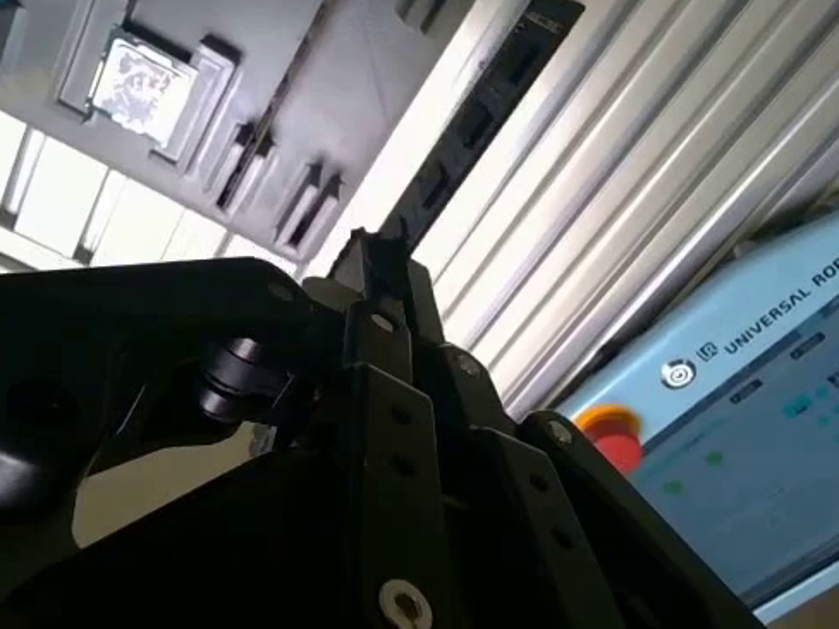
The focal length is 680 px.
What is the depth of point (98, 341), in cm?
8.3
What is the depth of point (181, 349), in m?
0.09
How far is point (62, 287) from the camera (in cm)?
8.7
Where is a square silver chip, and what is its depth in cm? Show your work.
Location: (145, 86)
Endpoints: (100, 70), (182, 109)
Apparent size = √((182 − 100)² + (109 − 70)²) = 91 px
Physical size ≈ 3.6 cm
Distance = focal length × physical size ÷ apparent size = 680 × 3.6 ÷ 91 = 26.9 cm
